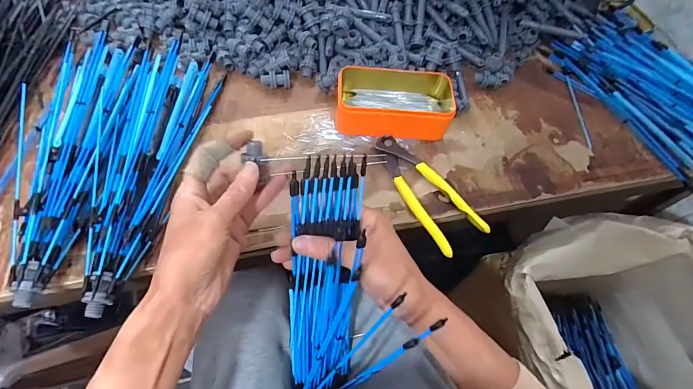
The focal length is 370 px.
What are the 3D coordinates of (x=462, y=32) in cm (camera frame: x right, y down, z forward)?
(16.4, -23.0, 52.9)

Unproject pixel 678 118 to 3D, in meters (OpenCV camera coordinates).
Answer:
(0.421, -0.097, 0.482)

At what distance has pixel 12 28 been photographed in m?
0.438

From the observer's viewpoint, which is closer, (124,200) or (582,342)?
(124,200)

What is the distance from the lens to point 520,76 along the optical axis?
0.548m

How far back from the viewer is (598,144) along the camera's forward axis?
49.2 centimetres

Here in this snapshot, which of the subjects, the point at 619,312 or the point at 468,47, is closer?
the point at 468,47

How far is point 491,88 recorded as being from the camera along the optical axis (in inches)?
20.68

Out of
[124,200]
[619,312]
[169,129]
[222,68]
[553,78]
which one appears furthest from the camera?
[619,312]

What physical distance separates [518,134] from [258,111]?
0.343 meters

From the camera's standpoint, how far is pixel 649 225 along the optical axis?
48.9 centimetres

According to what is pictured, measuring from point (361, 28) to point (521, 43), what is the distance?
0.243 metres

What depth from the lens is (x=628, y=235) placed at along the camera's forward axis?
19.02 inches

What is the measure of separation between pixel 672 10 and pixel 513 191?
1.345ft

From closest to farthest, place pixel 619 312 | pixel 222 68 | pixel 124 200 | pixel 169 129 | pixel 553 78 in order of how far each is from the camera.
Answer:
pixel 124 200, pixel 169 129, pixel 222 68, pixel 553 78, pixel 619 312

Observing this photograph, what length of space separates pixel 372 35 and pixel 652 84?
378 mm

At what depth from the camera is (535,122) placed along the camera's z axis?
51.0 cm

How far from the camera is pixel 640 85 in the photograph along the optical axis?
19.87 inches

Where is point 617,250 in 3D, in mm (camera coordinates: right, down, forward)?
(341, 70, 479)

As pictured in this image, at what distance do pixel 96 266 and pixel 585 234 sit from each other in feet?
1.771

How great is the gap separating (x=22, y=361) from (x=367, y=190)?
2.706 feet

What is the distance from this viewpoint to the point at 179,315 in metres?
0.268

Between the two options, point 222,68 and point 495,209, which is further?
point 222,68
